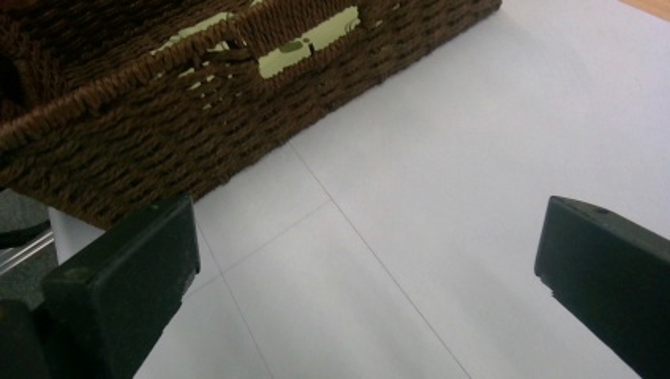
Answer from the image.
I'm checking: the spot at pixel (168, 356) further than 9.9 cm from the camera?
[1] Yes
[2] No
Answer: [1] Yes
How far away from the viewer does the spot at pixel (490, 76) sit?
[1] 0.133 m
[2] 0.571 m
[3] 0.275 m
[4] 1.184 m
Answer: [3] 0.275 m
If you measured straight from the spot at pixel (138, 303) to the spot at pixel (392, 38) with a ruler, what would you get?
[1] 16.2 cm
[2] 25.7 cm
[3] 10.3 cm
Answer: [2] 25.7 cm
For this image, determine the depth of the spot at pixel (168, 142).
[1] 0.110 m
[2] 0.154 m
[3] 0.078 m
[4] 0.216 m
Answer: [4] 0.216 m
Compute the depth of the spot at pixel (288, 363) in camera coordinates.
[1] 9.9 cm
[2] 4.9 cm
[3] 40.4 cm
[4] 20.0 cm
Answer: [4] 20.0 cm
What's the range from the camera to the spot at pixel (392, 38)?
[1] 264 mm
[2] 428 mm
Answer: [1] 264 mm
